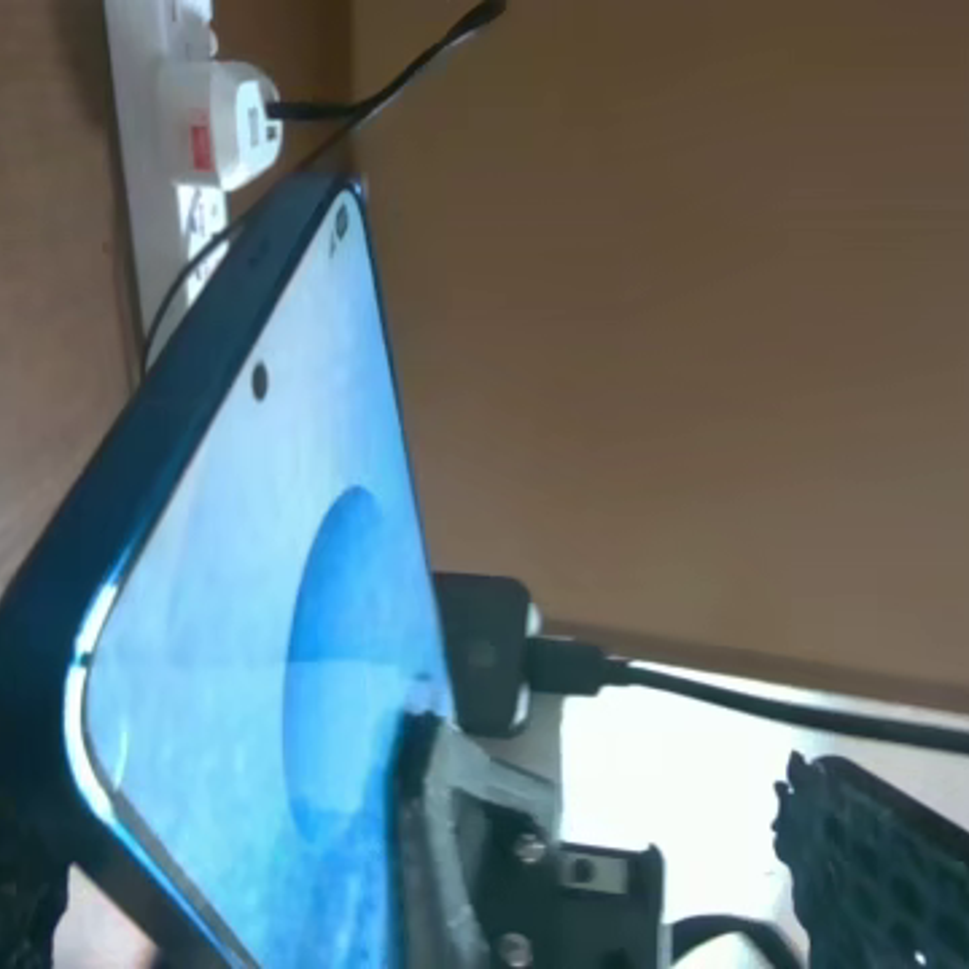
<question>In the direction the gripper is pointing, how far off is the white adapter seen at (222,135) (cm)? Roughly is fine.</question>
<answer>31 cm.</answer>
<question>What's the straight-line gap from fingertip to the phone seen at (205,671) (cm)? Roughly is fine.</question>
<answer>4 cm.</answer>
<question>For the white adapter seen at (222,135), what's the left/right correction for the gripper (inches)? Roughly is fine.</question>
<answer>4 in to the left.</answer>
